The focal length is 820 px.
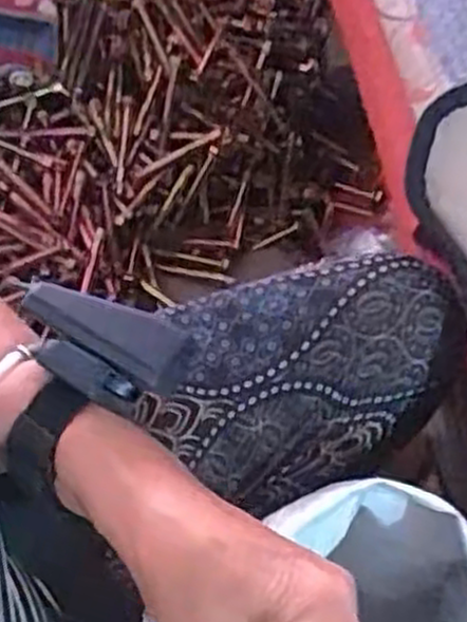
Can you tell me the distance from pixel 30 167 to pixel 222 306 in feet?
1.583

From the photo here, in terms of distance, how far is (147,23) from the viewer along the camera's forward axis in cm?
88.9

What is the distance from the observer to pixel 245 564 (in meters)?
0.286

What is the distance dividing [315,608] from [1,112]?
739 mm

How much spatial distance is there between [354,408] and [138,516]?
0.185 m

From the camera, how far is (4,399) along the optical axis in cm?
33.6

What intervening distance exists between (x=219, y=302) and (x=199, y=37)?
0.558 meters

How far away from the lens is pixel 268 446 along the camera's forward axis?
0.445 meters

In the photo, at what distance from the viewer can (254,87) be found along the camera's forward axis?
3.118ft

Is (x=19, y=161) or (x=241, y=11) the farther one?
(x=241, y=11)

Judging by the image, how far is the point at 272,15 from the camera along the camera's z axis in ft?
3.197

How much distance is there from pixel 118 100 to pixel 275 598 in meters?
0.729

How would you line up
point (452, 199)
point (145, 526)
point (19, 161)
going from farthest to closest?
point (19, 161)
point (452, 199)
point (145, 526)

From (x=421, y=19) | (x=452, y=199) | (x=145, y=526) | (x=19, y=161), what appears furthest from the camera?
(x=19, y=161)

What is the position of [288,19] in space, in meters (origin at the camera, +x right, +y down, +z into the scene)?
(0.057, -0.327, 1.023)

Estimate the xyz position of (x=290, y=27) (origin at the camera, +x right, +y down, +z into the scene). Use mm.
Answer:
(57, -314, 1012)

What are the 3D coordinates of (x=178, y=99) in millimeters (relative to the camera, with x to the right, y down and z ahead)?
(-64, -221, 922)

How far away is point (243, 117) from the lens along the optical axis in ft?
3.117

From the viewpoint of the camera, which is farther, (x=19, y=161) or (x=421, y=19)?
(x=19, y=161)

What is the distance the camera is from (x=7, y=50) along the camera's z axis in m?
0.807

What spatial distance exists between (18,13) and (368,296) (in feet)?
1.625

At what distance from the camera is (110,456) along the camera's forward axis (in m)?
0.315

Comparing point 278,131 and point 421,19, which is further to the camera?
point 278,131
